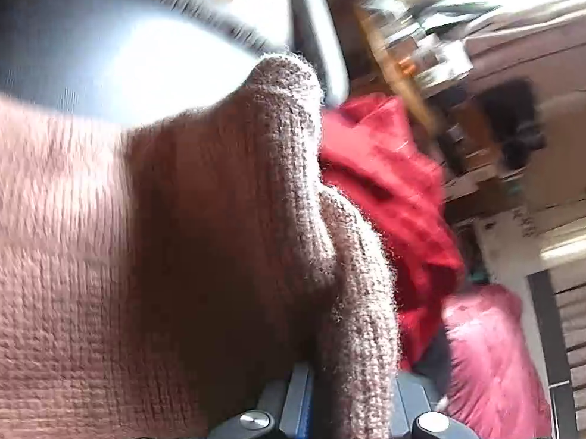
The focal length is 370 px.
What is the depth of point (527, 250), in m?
2.649
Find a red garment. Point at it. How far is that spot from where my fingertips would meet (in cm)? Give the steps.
Where the fingertips would meet: pixel (344, 345), depth: about 13.1 cm
Red garment: pixel (372, 158), depth: about 43.5 cm
Forward = object depth - fingertip depth = 43.5 - 13.1 = 30.4 cm
Right of the fingertips: about 3.4 cm
Down from the fingertips: about -14.6 cm
Straight-line distance = sqrt(forward^2 + right^2 + down^2) = sqrt(30.4^2 + 3.4^2 + (-14.6)^2) = 33.9 cm
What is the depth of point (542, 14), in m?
1.162
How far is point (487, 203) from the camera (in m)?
2.618
